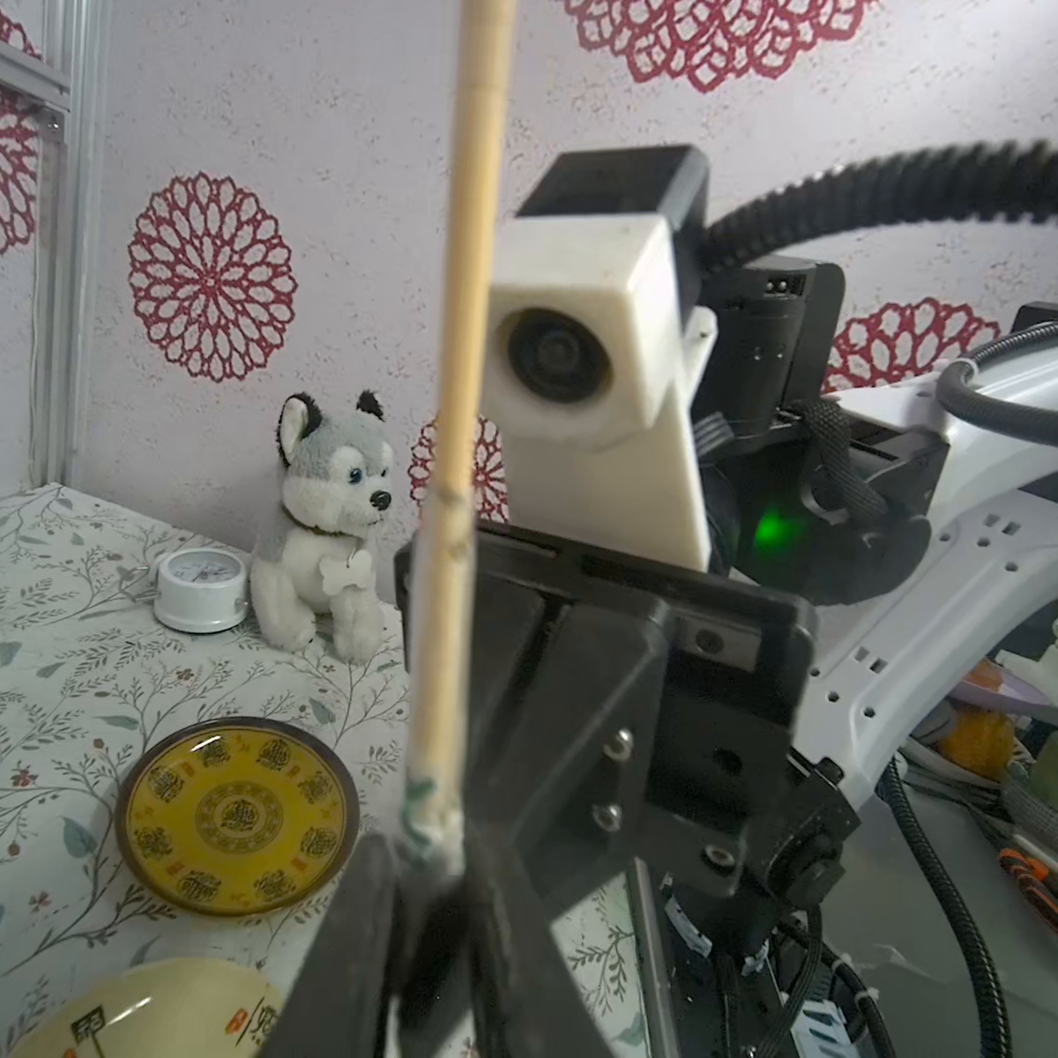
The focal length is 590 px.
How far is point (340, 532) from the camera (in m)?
0.550
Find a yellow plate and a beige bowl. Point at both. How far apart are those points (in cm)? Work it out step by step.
Yellow plate: pixel (236, 809), depth: about 38.3 cm
Beige bowl: pixel (196, 1008), depth: about 27.8 cm
Difference in the image plane: about 4.4 cm
Depth difference = 38.3 - 27.8 = 10.5 cm
Straight-line distance = sqrt(difference in the image plane^2 + depth difference^2) = sqrt(4.4^2 + 10.5^2) = 11.4 cm
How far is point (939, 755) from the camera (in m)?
0.695
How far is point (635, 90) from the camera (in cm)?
55.9
